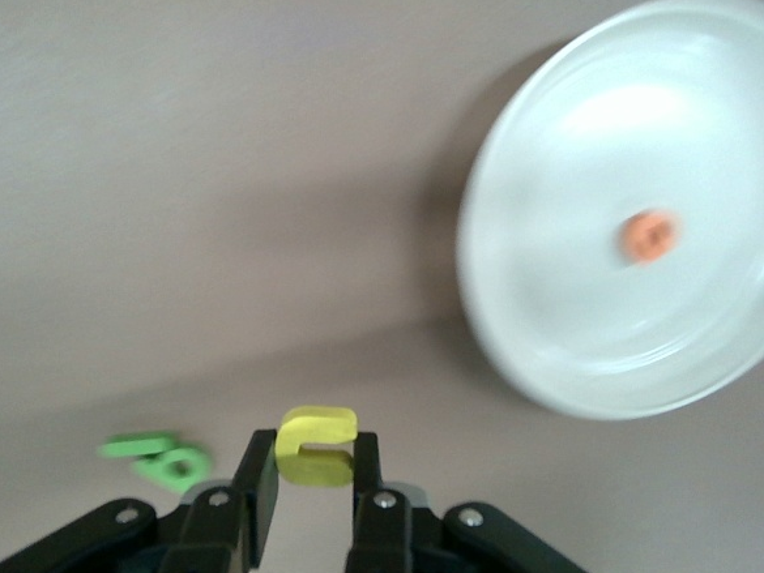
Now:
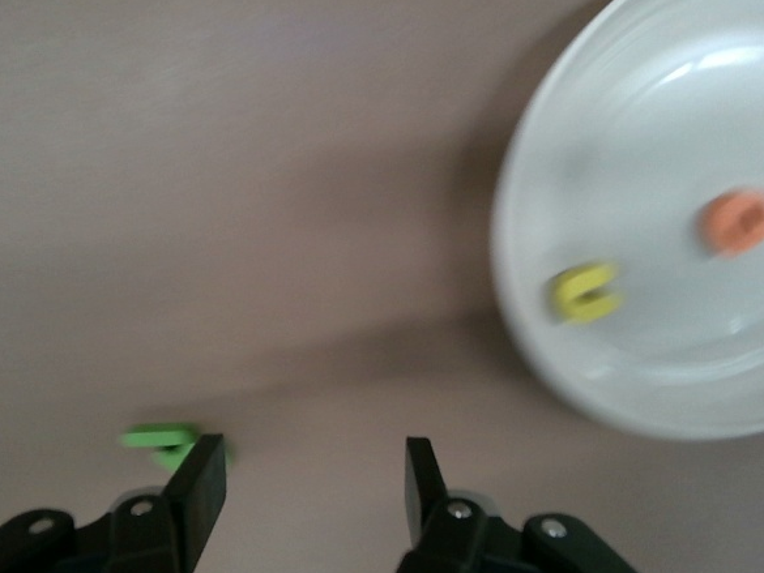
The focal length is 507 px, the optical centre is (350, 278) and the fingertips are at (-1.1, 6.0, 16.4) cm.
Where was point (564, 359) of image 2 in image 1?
[518, 354]
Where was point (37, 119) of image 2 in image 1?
[32, 131]
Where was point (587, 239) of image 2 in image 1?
[532, 252]
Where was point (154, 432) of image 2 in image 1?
[136, 441]
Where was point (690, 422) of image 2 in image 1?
[616, 405]
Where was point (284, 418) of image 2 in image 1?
[261, 422]
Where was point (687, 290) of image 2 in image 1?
[610, 294]
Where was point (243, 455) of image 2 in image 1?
[220, 459]
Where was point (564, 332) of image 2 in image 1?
[517, 331]
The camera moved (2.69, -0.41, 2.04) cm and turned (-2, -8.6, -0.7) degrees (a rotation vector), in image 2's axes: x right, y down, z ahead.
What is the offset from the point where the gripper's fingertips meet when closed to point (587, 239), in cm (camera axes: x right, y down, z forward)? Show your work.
Same point in image 1: (532, 252)
Lens distortion: small
Without the rotation = (532, 252) rotated by (2, 8.6, 0.7) degrees = (625, 235)
Shift in x = 625 - 587 = 38 px
Pixels from centre = 625 - 350 = 275 px
Depth = (focal length · move right - pixels from centre · move ahead) / shift = (507 · 2.69 - 275 · 2.04) / 38 = (1363.83 - 561) / 38 = 802.83 / 38 = 21.1 cm
Right of the camera = (x - centre x) · depth / focal length = (587 - 350) · 21.1 / 507 = 9.9 cm
Down from the camera = (y - centre y) · depth / focal length = (239 - 278) · 21.1 / 507 = -1.6 cm
From the fingertips = (right, down, depth) - fingertips = (9.9, -1.6, 21.1) - (-1.1, 6.0, 16.4) = (11.0, -7.6, 4.7) cm
Between the fingers? no
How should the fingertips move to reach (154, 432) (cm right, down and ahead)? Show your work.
Same point in image 1: (136, 441)
Lens distortion: small
Without the rotation = (136, 441) rotated by (2, 8.6, 0.7) degrees = (221, 412)
Shift in x = 221 - 154 = 67 px
Pixels from centre = 221 - 350 = -129 px
Depth = (focal length · move right - pixels from centre · move ahead) / shift = (507 · 2.69 - (-129) · 2.04) / 67 = (1363.83 - (-263.16)) / 67 = 1626.99 / 67 = 24.3 cm
Right of the camera = (x - centre x) · depth / focal length = (154 - 350) · 24.3 / 507 = -9.4 cm
Down from the camera = (y - centre y) · depth / focal length = (432 - 278) · 24.3 / 507 = 7.4 cm
From the fingertips = (right, down, depth) - fingertips = (-9.4, 7.4, 24.3) - (-1.1, 6.0, 16.4) = (-8.3, 1.4, 7.9) cm
Between the fingers? no
